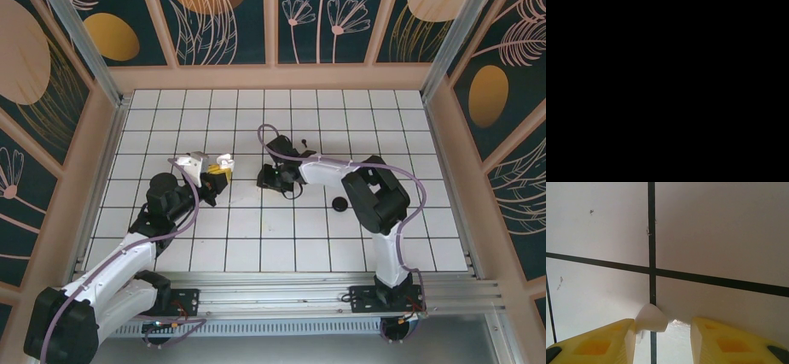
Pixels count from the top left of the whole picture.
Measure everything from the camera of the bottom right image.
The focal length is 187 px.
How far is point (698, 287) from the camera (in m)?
0.09
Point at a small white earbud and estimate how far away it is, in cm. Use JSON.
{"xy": [652, 318], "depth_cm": 10.0}
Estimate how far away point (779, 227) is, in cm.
6.8
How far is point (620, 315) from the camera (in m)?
0.12
